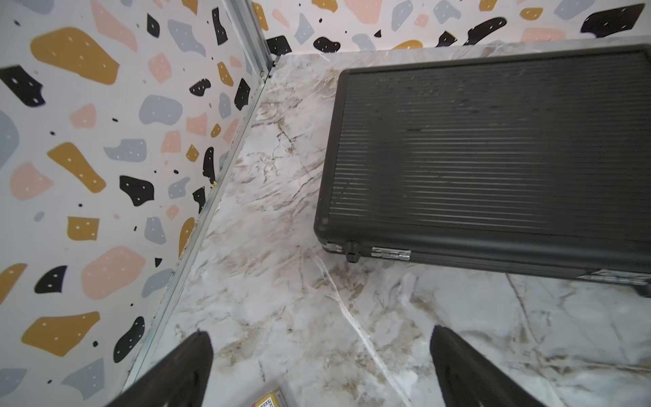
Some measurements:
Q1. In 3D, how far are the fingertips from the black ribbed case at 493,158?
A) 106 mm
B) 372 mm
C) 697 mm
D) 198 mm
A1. D

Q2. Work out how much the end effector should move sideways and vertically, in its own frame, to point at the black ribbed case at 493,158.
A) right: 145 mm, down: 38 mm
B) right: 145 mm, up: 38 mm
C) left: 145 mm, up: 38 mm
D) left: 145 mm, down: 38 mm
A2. B

